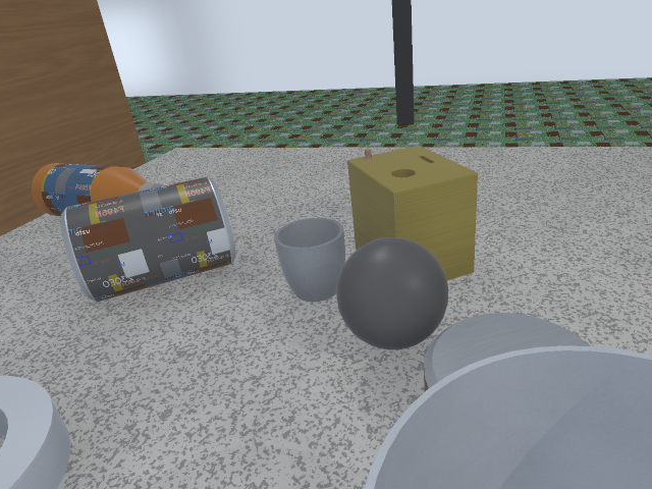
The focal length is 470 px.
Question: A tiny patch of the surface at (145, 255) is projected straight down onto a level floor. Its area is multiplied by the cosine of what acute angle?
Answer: 85°

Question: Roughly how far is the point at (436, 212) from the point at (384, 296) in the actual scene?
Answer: 9 cm

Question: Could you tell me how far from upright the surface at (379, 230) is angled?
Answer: 0°

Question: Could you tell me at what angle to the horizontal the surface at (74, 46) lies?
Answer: 90°

